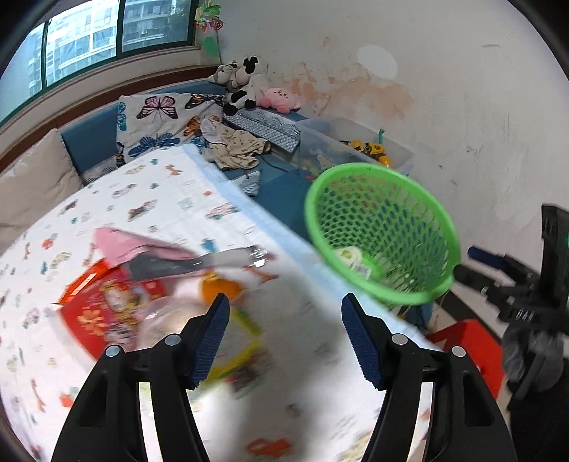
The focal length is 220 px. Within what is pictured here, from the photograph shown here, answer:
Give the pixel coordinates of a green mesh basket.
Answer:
(320, 185)

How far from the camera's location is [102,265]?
158 millimetres

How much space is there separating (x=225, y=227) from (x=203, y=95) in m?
1.069

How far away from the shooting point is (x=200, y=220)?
0.960 feet

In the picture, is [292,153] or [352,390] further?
[292,153]

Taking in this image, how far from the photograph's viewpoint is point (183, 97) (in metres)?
0.849

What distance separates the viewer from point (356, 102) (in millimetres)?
802

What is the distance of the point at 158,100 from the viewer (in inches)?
29.98

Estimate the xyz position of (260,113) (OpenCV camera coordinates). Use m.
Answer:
(-0.120, -0.663, 0.989)

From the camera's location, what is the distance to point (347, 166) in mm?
364

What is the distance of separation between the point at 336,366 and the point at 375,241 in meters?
0.362

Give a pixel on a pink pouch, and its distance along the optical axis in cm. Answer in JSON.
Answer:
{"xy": [125, 243], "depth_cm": 14.4}

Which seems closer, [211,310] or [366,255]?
[211,310]

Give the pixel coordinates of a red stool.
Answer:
[469, 341]

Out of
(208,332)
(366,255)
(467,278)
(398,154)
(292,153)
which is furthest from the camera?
(292,153)

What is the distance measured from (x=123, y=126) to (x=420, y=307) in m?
1.404

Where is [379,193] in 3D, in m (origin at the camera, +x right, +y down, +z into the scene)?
(0.193, -0.098, 0.402)

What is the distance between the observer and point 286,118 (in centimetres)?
92.6

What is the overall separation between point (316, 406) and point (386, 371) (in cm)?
14.5

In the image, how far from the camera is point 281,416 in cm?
15.1

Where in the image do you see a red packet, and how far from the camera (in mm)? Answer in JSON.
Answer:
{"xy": [103, 309], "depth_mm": 127}
